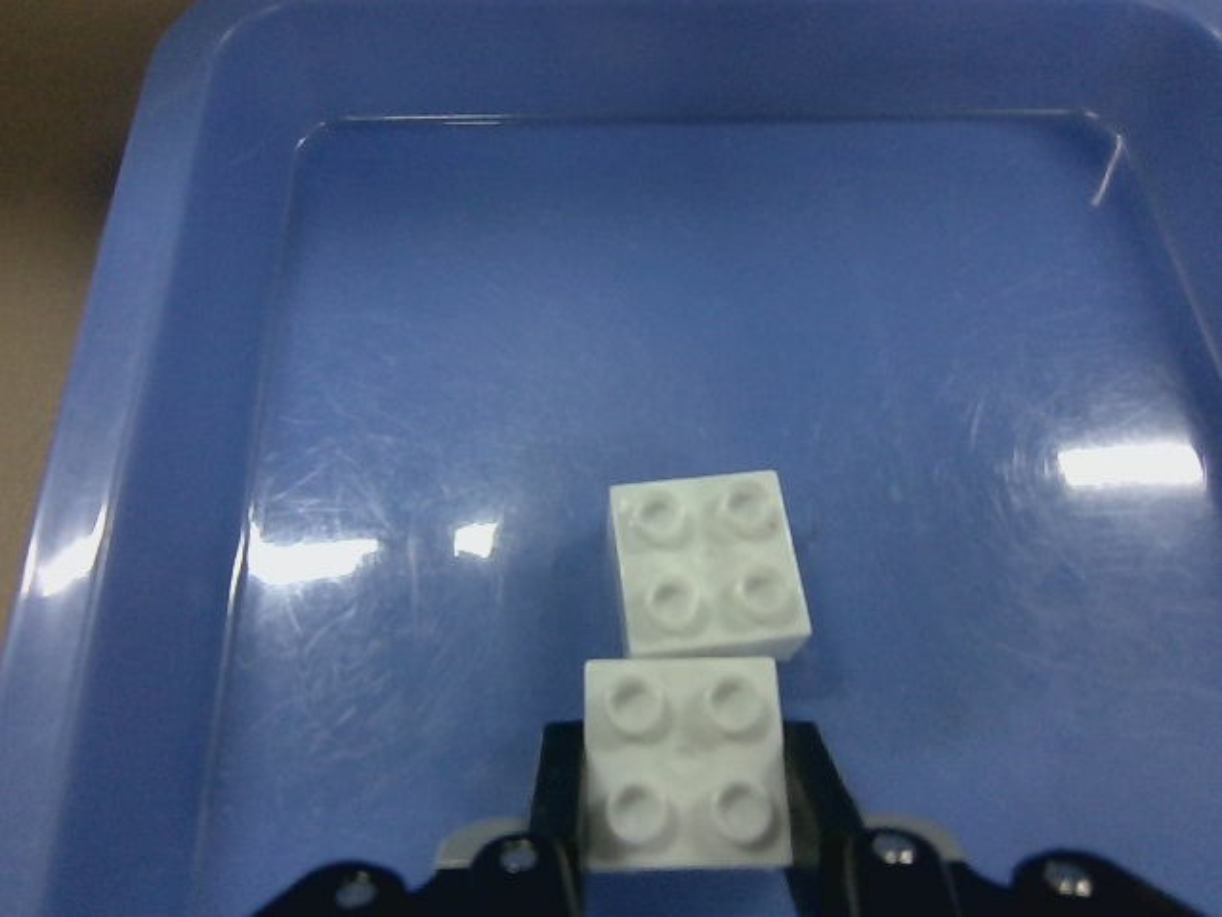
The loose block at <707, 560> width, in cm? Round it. approximately 3 centimetres
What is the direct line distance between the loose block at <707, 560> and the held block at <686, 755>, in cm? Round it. approximately 3 centimetres
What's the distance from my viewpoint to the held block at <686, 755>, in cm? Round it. approximately 14 centimetres
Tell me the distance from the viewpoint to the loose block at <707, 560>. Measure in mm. approximately 160 millimetres
